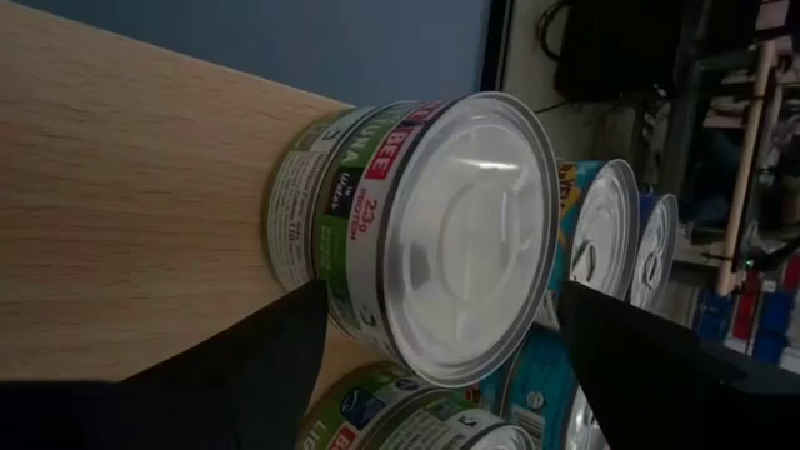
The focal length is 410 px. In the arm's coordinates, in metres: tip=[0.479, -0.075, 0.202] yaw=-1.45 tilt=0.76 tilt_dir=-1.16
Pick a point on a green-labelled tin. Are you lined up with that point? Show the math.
Green-labelled tin: at (413, 238)
Going straight down, the gripper lands at: (435, 293)
Error right in the picture ~ -0.008 m
Error up in the picture ~ 0.016 m
Picture right, in the arm's axes = (cos(yaw), sin(yaw)) = (cos(-1.45), sin(-1.45)) = (0.121, -0.993)
Picture up, in the arm's axes = (-sin(yaw), cos(yaw)) = (0.993, 0.121)
Move = error right * picture right + error up * picture up = -0.008 * (0.121, -0.993) + 0.016 * (0.993, 0.121) = (0.015, 0.010) m
New position = tip + move = (0.479, -0.075) + (0.015, 0.010) = (0.494, -0.065) m
Length of the move = sqrt(0.015**2 + 0.010**2) = 0.018 m
Lined up (within 0.02 m)? 0.018 < 0.02, so yes
